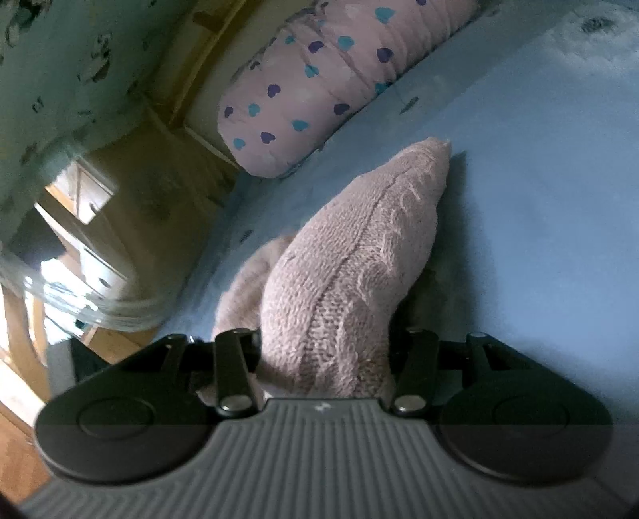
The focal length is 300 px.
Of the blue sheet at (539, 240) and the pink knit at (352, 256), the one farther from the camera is the blue sheet.
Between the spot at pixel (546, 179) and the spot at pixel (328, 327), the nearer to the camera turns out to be the spot at pixel (328, 327).
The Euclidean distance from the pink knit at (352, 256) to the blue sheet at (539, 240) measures 12 cm.
